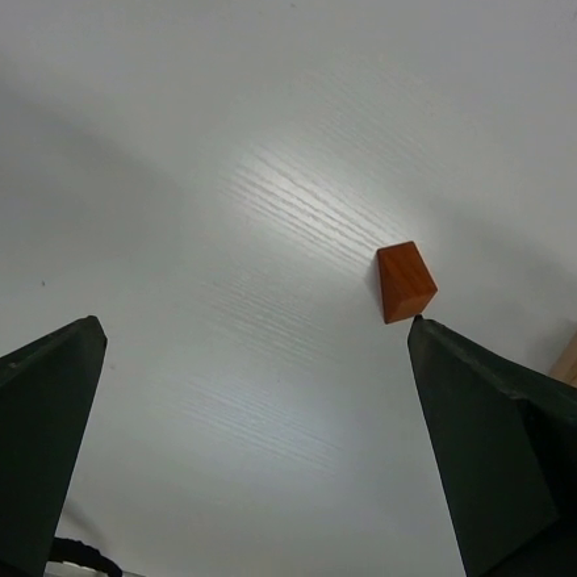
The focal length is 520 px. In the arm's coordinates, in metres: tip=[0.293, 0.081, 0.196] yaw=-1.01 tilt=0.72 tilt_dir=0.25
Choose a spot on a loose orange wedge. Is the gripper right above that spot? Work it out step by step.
Loose orange wedge: pixel (405, 280)
Going straight down, the gripper lands at: (186, 237)
Gap right in the image: about 0.146 m
Gap up in the image: about -0.034 m
Image right, in the arm's axes = (cos(yaw), sin(yaw)) = (cos(-1.01), sin(-1.01)) = (0.532, -0.847)
Image up, in the arm's axes = (-sin(yaw), cos(yaw)) = (0.847, 0.532)
Move = gap right * image right + gap up * image up = 0.146 * (0.532, -0.847) + (-0.034) * (0.847, 0.532) = (0.049, -0.142) m
Goal = tip + move = (0.293, 0.081) + (0.049, -0.142) = (0.342, -0.061) m
Distance to move = sqrt(0.049^2 + (-0.142)^2) = 0.150 m
Lined up (within 0.02 m)? 0.150 >= 0.02, so no
